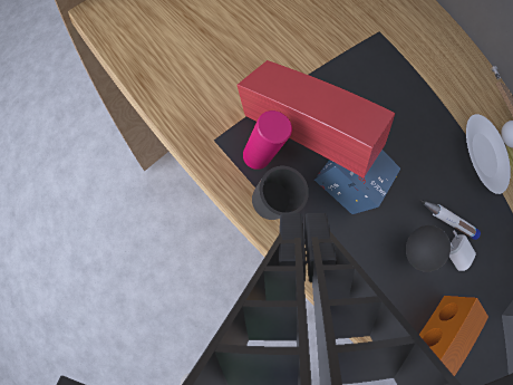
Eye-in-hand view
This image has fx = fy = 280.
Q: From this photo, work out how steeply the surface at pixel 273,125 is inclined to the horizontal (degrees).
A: 0
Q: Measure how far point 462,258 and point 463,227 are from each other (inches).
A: 2
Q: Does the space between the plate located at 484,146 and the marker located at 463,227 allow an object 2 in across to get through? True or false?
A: True
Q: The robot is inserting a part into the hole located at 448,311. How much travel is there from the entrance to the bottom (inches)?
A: 1
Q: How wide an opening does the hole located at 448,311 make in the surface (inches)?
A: 1
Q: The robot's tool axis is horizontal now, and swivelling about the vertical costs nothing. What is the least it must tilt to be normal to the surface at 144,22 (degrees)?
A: 90
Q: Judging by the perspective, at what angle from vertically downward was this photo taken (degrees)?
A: 16
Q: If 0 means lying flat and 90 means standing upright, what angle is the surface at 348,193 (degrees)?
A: 90
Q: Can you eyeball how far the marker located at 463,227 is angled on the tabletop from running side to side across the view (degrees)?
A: 23
